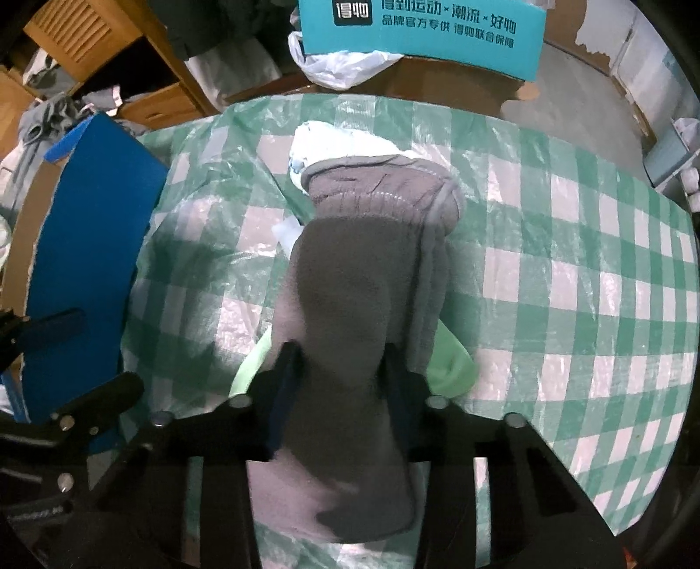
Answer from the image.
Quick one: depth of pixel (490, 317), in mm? 159 mm
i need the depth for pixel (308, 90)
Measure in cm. 46.8 cm
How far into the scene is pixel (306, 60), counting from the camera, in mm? 291 mm
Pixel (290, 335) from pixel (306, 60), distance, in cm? 38.8 cm
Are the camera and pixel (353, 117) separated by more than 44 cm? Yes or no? No
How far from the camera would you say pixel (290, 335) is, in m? 0.115 m
